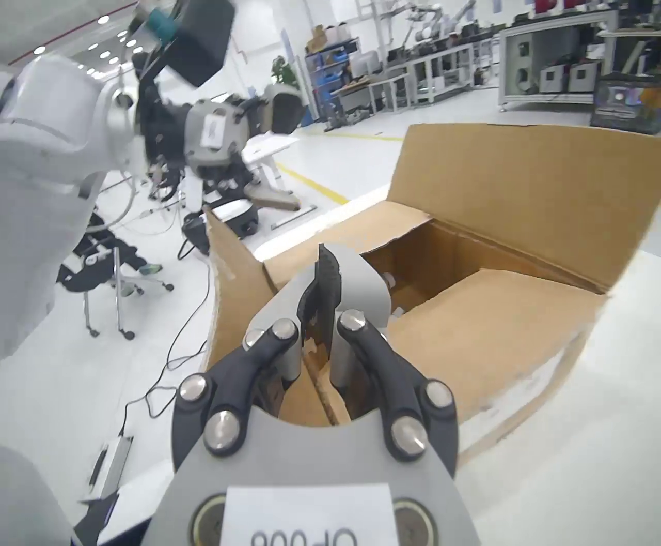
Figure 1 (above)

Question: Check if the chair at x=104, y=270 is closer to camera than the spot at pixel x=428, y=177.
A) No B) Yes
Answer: A) No

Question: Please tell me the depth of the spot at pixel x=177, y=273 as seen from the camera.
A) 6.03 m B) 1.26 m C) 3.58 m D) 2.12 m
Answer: D) 2.12 m

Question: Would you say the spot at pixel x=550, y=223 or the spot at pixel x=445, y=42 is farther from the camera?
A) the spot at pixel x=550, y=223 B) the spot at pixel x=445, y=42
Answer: B) the spot at pixel x=445, y=42

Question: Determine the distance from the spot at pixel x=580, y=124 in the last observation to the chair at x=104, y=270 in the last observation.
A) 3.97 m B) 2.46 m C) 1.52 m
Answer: A) 3.97 m

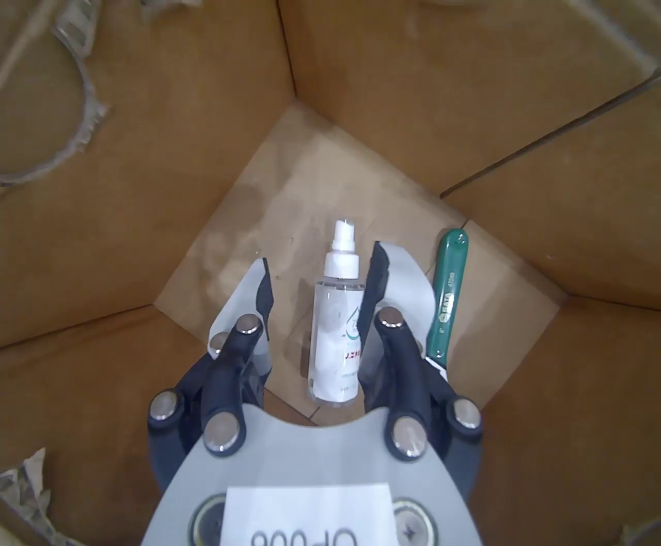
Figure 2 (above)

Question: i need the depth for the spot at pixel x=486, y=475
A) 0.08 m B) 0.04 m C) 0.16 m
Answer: C) 0.16 m

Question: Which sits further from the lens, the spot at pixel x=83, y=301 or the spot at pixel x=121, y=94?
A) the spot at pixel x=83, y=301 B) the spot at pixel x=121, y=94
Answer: A) the spot at pixel x=83, y=301

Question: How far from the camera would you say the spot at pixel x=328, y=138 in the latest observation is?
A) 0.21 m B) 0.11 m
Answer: A) 0.21 m

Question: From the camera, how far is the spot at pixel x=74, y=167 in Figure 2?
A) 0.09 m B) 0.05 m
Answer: A) 0.09 m

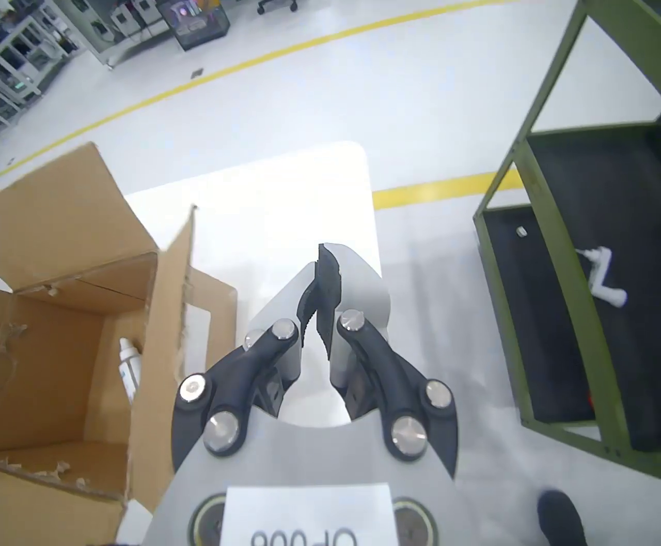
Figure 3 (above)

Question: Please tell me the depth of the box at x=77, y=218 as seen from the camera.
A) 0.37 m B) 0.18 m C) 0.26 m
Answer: C) 0.26 m

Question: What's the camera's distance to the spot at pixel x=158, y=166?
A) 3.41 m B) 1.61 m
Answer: B) 1.61 m

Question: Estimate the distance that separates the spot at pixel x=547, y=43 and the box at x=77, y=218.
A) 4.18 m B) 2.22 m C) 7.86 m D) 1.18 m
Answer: B) 2.22 m

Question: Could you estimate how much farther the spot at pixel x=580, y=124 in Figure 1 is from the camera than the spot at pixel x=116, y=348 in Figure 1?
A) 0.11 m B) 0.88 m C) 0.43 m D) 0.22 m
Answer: C) 0.43 m

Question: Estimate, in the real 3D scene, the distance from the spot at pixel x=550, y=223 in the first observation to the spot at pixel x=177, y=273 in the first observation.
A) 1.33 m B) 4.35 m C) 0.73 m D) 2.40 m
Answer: D) 2.40 m

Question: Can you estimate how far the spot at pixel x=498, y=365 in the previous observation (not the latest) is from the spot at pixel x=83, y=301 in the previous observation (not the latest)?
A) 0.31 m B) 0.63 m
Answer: A) 0.31 m

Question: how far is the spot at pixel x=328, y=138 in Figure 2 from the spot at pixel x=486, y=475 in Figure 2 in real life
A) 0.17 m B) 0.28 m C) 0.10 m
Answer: B) 0.28 m

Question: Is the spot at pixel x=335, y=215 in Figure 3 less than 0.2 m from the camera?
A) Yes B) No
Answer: B) No

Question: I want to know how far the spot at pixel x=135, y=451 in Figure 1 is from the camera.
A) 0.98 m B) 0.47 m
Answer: A) 0.98 m

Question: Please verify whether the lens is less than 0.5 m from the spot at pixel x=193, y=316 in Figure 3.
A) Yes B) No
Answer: A) Yes

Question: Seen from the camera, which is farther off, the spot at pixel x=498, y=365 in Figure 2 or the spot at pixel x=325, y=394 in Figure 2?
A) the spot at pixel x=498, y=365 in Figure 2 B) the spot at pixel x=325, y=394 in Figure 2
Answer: A) the spot at pixel x=498, y=365 in Figure 2

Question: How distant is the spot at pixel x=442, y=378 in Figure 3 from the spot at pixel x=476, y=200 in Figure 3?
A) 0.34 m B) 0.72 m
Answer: B) 0.72 m

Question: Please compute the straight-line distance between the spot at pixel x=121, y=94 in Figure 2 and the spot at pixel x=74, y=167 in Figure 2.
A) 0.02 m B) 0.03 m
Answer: B) 0.03 m

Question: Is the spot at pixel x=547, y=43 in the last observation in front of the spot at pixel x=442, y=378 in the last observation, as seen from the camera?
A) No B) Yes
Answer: A) No

